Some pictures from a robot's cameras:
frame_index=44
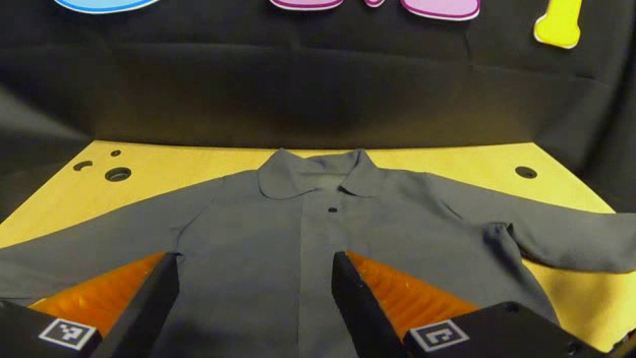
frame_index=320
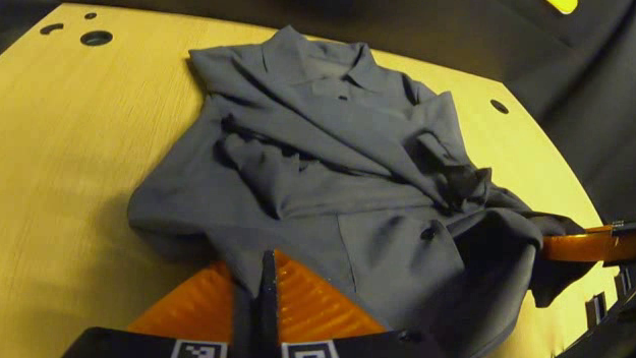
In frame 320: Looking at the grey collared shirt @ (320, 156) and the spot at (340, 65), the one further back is the spot at (340, 65).
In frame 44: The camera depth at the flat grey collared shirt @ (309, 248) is 43.0 cm.
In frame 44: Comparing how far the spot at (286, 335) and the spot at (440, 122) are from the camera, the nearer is the spot at (286, 335).
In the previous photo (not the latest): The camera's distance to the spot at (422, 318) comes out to 10.9 cm.
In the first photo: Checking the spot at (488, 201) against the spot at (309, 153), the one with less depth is the spot at (488, 201).
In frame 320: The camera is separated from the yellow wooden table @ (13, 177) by 20.5 cm.
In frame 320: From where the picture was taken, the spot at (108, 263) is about 20.9 cm away.
